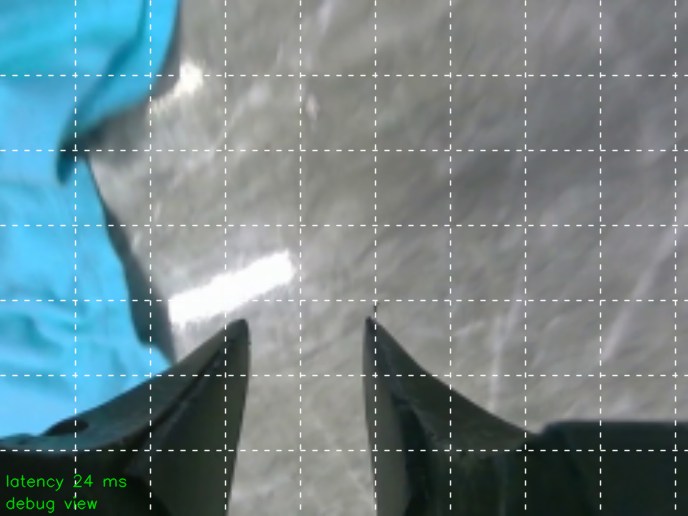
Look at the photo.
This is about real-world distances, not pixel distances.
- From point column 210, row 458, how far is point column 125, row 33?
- Approximately 14.7 cm
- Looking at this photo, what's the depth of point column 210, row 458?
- Approximately 10.1 cm
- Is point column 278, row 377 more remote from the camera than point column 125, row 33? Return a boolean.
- True
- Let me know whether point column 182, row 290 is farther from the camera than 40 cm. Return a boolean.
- False
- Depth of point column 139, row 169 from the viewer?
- Approximately 19.5 cm
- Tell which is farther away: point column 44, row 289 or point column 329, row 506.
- Point column 329, row 506
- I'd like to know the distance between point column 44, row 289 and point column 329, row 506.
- Approximately 16.4 cm
